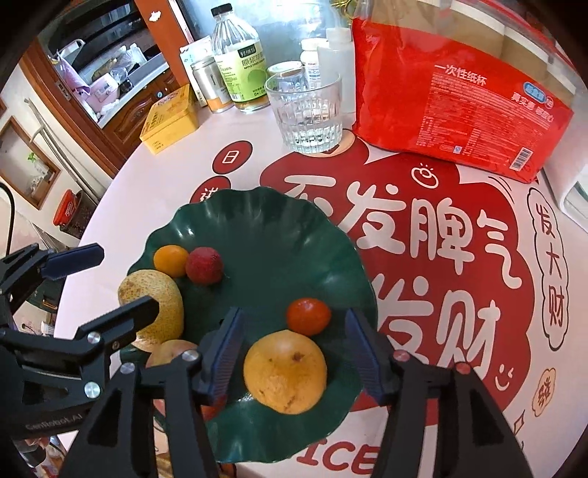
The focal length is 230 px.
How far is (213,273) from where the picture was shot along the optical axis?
0.18 m

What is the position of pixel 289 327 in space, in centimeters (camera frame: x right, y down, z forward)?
(-0.4, 5.4, 15.7)

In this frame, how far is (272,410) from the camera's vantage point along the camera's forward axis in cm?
14.1

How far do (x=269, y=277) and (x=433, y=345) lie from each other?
149 mm

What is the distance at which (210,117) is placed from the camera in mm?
337

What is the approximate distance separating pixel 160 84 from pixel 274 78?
127.2cm

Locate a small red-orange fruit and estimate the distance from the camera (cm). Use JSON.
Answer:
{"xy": [308, 316], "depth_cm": 14.8}

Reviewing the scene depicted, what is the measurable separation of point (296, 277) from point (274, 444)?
5.30 inches

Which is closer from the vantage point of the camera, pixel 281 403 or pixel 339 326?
pixel 281 403

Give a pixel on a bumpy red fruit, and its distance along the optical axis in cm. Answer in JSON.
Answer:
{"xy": [204, 266], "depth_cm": 17.2}

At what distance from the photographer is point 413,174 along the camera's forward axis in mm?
211

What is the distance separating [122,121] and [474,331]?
145.0 centimetres

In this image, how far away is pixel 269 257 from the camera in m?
0.19

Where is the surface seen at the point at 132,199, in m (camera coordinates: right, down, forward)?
(-0.265, -0.088, 0.289)

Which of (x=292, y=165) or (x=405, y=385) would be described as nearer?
(x=405, y=385)

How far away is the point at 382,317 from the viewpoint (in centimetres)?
16.4

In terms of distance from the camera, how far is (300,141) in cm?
23.7

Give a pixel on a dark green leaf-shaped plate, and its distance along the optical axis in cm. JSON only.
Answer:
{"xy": [257, 206], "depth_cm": 19.8}

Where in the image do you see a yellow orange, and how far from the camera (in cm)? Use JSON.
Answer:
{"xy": [285, 371], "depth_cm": 11.2}

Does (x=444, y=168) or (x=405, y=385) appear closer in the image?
(x=405, y=385)

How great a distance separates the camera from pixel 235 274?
19.2 centimetres
